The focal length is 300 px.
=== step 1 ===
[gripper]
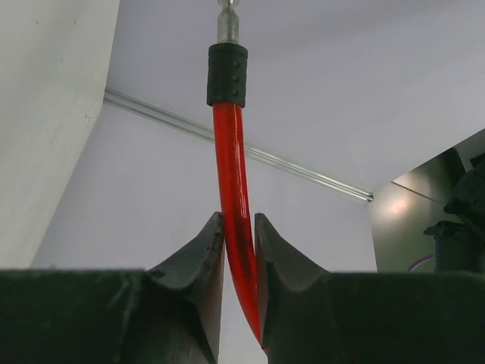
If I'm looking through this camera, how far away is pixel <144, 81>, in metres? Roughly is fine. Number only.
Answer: 0.73
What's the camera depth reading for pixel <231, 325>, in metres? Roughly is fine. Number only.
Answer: 0.65
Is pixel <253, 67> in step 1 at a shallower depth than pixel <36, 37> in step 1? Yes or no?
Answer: No.
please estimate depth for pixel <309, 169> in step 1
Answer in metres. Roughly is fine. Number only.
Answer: 0.97
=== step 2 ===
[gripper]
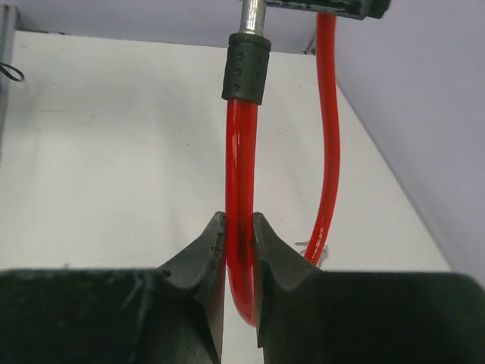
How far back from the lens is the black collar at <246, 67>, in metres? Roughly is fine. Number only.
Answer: 0.12
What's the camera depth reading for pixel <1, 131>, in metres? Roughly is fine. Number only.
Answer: 0.43
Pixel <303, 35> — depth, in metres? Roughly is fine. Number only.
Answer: 0.84
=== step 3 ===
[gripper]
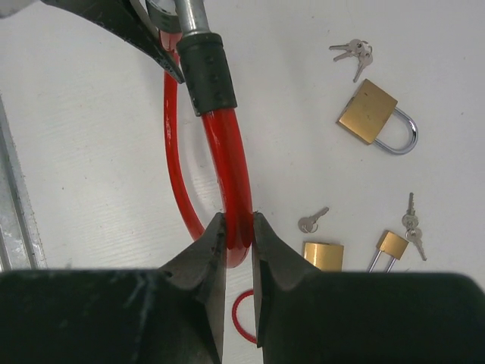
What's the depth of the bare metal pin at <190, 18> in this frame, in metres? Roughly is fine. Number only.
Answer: 0.11
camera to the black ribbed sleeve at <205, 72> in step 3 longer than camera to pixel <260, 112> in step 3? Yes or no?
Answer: No.
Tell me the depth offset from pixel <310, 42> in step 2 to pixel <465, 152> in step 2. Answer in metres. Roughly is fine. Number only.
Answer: -0.33
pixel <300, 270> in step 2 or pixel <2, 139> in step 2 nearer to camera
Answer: pixel <300, 270> in step 2
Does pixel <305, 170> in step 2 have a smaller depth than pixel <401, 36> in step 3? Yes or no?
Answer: No.
